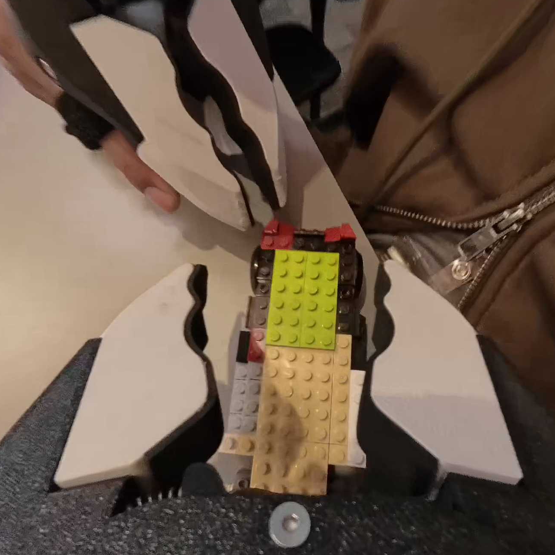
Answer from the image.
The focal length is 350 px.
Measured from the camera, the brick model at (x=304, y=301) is 6 inches away.
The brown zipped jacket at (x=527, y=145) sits 6 inches from the camera.
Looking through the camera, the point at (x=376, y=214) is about 8 inches away.
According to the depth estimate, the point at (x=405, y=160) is 8 inches from the camera.
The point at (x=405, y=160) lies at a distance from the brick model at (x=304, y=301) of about 4 inches.
